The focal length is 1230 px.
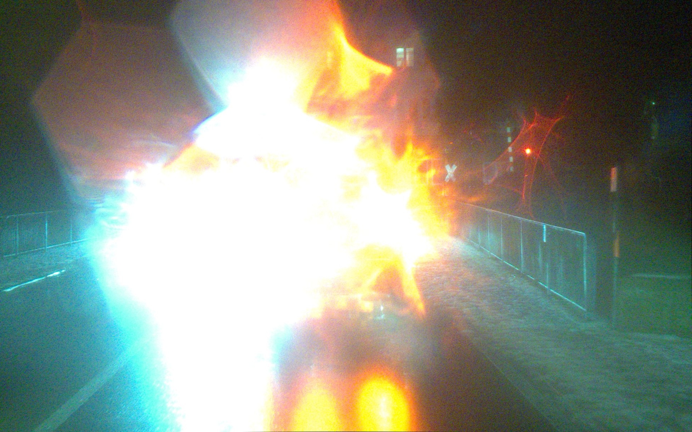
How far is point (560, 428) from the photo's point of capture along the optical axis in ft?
25.5

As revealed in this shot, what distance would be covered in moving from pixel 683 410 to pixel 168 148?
67323 mm

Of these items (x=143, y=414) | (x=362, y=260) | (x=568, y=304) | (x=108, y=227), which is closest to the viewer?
(x=143, y=414)

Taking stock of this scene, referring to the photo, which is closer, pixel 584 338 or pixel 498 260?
pixel 584 338

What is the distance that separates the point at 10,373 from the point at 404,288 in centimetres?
455

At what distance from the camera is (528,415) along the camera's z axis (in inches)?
324

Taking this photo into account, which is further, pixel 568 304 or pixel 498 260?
pixel 498 260

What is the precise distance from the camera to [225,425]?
26.0 feet

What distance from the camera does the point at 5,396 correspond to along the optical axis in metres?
9.13

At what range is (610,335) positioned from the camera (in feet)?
40.2

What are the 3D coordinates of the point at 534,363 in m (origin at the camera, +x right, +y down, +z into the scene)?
(1.62, 1.28, 10.50)

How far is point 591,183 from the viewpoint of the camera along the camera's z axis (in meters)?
34.1

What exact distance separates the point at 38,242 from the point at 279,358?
15320 mm

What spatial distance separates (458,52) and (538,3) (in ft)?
8.86

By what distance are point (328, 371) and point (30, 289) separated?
768cm

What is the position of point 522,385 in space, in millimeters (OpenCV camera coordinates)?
(1375, 1327, 9500)

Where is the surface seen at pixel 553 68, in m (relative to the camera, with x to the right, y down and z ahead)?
(6.24, -4.24, 36.69)

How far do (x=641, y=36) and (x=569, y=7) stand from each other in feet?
14.6

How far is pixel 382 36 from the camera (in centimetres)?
7279

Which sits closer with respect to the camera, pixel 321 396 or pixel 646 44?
pixel 321 396

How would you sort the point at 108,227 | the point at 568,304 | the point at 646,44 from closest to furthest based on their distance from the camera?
the point at 568,304 < the point at 646,44 < the point at 108,227

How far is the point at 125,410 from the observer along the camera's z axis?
28.1 ft

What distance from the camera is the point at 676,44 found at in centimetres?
3426
